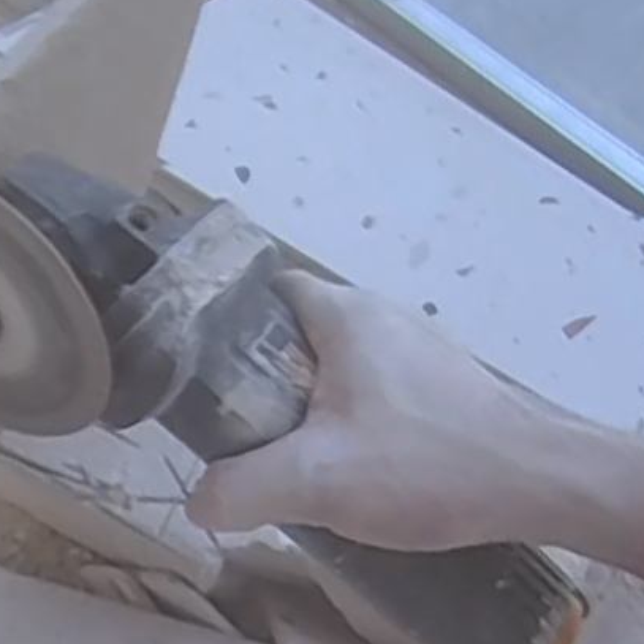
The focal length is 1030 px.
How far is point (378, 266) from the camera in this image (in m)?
0.785

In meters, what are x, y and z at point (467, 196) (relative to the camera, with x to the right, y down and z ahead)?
(0.117, -0.101, 0.823)

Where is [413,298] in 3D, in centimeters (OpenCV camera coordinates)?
(6.8, -1.8, 76.7)

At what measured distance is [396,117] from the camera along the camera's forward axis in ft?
2.911

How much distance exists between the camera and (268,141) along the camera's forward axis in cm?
87.9

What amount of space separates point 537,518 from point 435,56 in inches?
28.87

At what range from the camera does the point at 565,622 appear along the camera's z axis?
375 mm

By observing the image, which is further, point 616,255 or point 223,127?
point 223,127

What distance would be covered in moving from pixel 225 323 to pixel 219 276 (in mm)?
17

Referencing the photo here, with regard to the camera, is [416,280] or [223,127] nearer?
[416,280]

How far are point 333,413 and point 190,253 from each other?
0.069 m

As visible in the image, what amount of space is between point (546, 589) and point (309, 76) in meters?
0.651

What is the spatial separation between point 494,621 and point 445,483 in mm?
71

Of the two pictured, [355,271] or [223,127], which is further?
[223,127]

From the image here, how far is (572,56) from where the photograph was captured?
984 millimetres

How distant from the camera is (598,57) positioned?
971 mm

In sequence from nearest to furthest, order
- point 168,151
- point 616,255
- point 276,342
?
point 276,342 < point 616,255 < point 168,151

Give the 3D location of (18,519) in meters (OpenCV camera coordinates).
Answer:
(-0.203, 0.131, 0.748)

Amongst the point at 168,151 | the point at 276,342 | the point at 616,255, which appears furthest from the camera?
the point at 168,151

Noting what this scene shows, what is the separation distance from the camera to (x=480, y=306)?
0.757 m

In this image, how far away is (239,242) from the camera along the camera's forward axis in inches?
13.95

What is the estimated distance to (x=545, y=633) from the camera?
367 mm

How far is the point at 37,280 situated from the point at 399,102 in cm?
63.7
